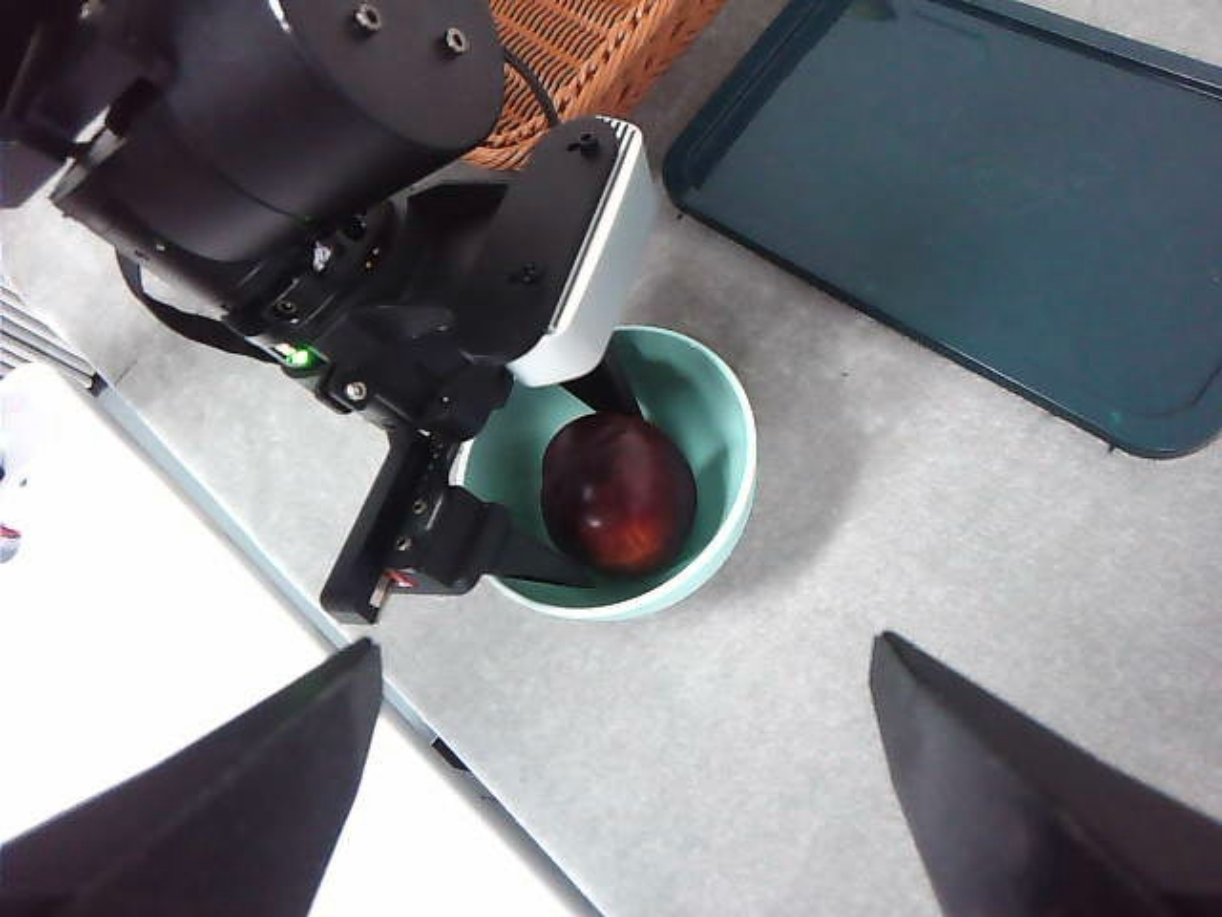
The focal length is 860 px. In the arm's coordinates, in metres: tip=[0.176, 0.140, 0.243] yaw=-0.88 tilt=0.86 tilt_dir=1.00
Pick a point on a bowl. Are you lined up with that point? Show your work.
Bowl: at (720, 444)
Spot straight below the gripper: (826, 782)
Gap right in the image: about -0.026 m
Gap up in the image: about 0.125 m
Image right, in the arm's axes = (cos(yaw), sin(yaw)) = (cos(-0.88), sin(-0.88)) = (0.637, -0.771)
Image up, in the arm's axes = (-sin(yaw), cos(yaw)) = (0.771, 0.637)
Move = gap right * image right + gap up * image up = -0.026 * (0.637, -0.771) + 0.125 * (0.771, 0.637) = (0.080, 0.100) m
Goal = tip + move = (0.176, 0.140) + (0.080, 0.100) = (0.256, 0.240) m
Distance to move = sqrt(0.080^2 + 0.100^2) = 0.128 m
Lined up (within 0.02 m)? 0.128 >= 0.02, so no
